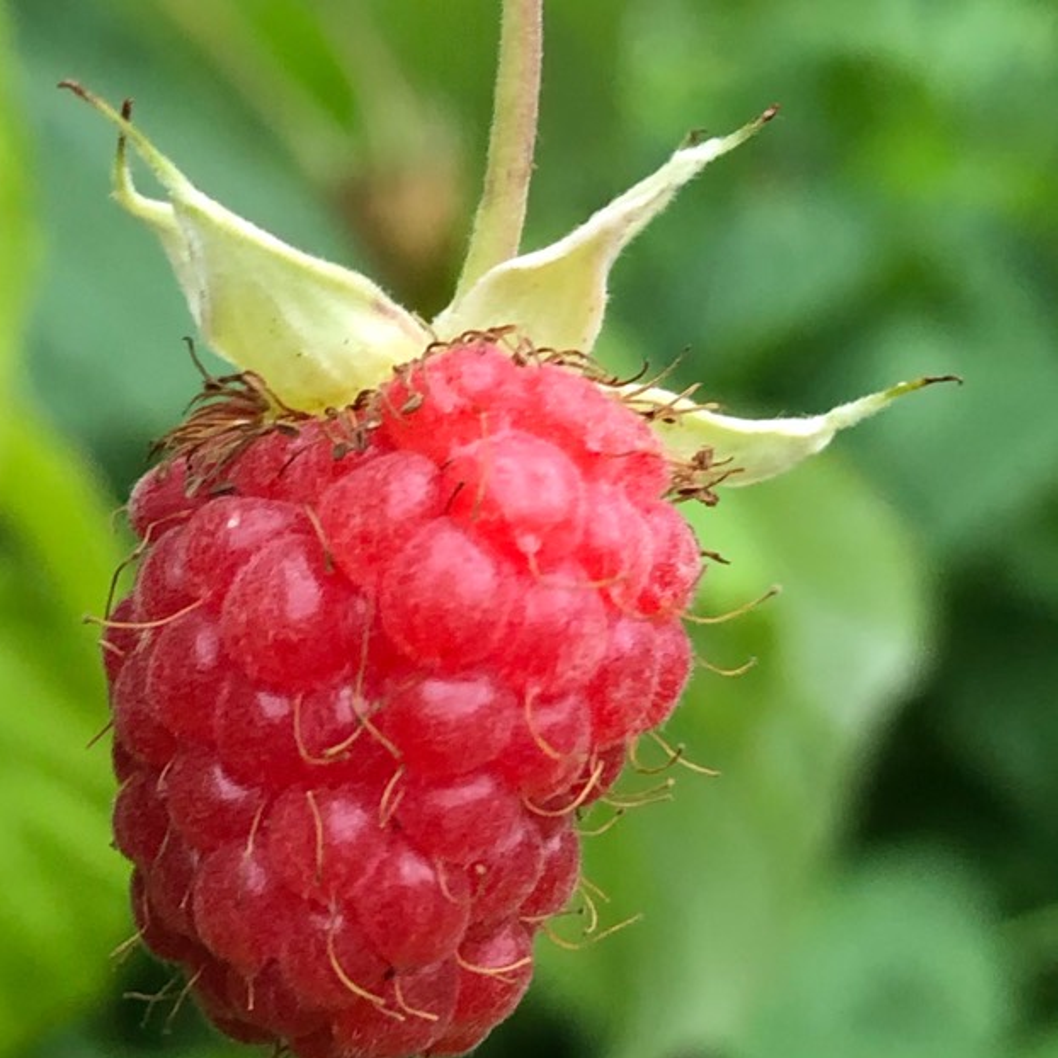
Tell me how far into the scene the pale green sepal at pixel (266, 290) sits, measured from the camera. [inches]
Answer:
3.5 in
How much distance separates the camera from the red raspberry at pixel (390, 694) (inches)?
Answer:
3.4 in
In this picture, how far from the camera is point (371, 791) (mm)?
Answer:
87 mm
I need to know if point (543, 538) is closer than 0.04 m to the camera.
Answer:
no
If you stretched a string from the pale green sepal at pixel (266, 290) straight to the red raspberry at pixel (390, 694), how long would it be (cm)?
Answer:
1.3 cm
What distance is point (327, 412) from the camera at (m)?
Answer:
0.091 m
